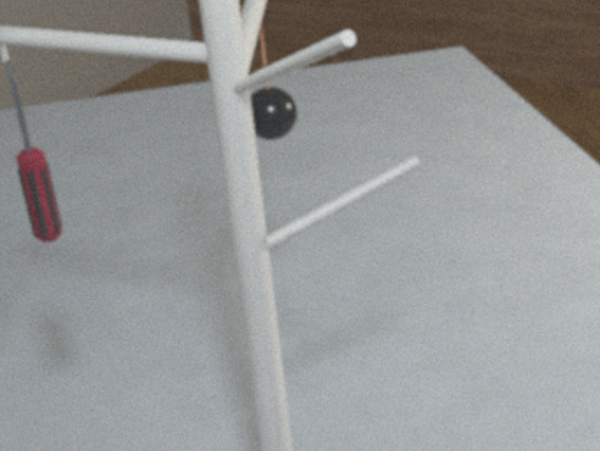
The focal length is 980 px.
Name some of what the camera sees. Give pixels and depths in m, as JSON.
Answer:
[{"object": "ball", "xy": [272, 113], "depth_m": 0.714}, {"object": "screwdriver", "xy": [35, 178], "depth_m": 0.603}]

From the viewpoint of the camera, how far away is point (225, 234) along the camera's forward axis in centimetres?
118.3

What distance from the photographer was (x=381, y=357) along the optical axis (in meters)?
0.936

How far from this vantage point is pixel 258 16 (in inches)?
25.10

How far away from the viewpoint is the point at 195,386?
924 millimetres

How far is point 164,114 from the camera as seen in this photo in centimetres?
154.8

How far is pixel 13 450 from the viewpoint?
0.871 m
